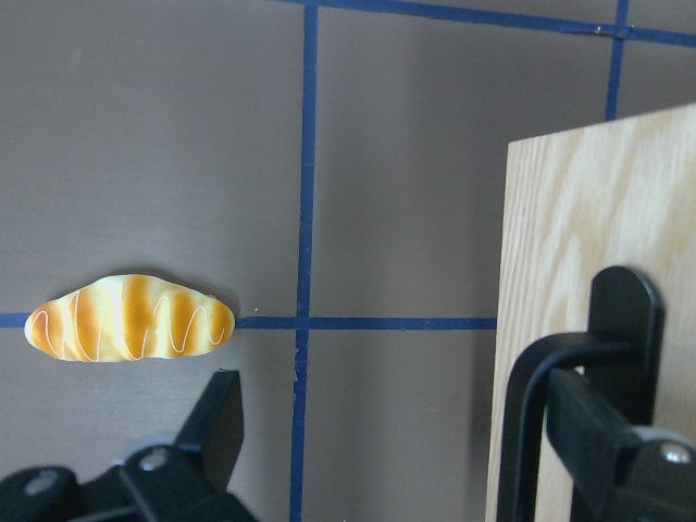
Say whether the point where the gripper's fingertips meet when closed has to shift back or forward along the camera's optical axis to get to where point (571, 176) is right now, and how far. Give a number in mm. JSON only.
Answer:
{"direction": "forward", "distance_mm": 30}

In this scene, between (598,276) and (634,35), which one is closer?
(598,276)

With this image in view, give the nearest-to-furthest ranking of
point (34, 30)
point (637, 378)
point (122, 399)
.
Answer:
point (637, 378) < point (34, 30) < point (122, 399)

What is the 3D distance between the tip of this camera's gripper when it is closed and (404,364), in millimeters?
241

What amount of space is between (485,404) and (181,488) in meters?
0.356

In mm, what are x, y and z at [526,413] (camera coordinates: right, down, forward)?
(49, 44, 145)

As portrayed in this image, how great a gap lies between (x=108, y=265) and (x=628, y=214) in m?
0.320

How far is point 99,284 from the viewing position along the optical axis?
33.0 cm

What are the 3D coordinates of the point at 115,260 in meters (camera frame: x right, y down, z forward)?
(-0.166, 0.001, 0.350)

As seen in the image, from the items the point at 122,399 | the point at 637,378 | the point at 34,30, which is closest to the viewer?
the point at 637,378

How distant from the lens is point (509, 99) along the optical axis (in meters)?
0.377

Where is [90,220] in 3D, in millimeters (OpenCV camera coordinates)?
(-180, -26, 344)

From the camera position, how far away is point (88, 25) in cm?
32.7

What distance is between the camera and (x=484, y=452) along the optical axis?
41.6 centimetres

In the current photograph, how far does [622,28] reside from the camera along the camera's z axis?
38.2cm

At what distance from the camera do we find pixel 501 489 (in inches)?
6.22

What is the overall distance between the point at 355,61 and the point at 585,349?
27.5 cm

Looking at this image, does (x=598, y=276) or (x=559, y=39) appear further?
(x=559, y=39)

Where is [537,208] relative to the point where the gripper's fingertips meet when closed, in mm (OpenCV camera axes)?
(64, -60, 53)

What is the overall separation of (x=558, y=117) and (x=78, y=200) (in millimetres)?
349

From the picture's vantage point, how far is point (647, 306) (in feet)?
0.467

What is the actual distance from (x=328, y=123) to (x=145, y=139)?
0.410 feet

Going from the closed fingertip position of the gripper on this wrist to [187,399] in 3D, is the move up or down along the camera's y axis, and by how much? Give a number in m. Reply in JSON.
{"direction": "down", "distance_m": 0.064}

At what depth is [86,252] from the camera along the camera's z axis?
0.346 m

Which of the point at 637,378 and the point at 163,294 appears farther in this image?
the point at 163,294

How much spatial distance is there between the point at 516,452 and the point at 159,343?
255 mm

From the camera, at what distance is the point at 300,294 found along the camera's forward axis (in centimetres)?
37.4
